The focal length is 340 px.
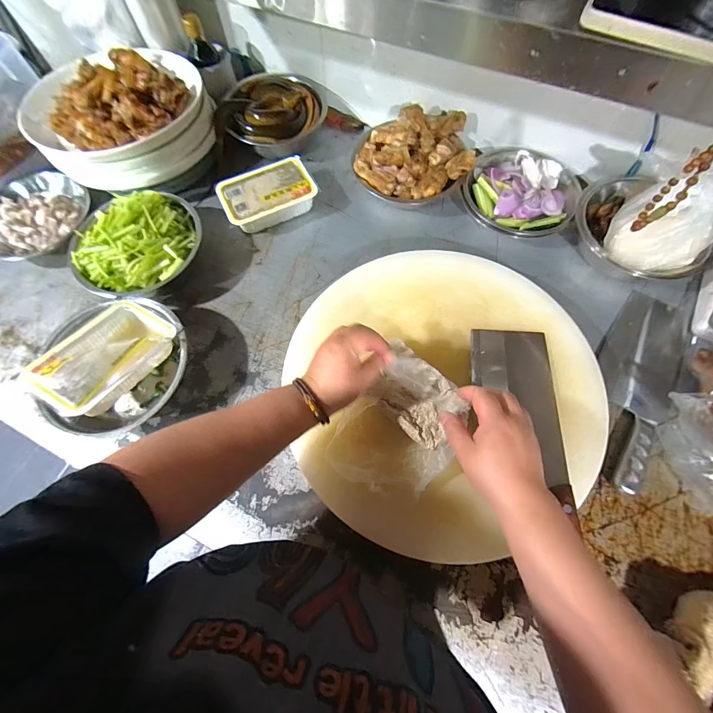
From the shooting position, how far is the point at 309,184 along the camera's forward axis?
59.0 centimetres

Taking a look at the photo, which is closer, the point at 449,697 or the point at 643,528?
the point at 449,697

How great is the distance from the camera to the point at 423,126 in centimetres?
57.8

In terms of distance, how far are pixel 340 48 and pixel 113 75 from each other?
0.382m

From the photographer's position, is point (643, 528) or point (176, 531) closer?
point (176, 531)

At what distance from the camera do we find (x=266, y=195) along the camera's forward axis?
1.912 ft

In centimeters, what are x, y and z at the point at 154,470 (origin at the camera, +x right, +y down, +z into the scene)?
(-15.2, 8.6, 25.5)

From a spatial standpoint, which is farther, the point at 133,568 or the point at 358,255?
the point at 358,255

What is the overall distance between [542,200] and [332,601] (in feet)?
2.031

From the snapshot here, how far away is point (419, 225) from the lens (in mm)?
609

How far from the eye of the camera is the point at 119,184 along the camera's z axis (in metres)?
0.574

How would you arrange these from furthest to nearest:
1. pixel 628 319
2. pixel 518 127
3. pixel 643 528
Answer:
pixel 518 127, pixel 628 319, pixel 643 528

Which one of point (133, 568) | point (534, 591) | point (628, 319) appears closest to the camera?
point (133, 568)

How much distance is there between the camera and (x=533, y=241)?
1.888 ft

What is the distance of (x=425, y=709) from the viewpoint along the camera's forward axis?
198 millimetres

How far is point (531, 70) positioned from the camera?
0.962 feet

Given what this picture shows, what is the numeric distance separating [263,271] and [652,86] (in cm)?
50.7

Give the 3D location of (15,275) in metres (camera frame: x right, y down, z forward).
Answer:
(-0.580, -0.139, 0.577)

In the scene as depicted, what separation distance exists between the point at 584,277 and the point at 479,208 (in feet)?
0.691

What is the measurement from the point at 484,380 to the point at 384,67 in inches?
22.90

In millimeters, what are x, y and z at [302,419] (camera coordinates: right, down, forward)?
(-52, 61, 329)

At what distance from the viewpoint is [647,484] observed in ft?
1.467

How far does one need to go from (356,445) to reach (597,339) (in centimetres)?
40.6
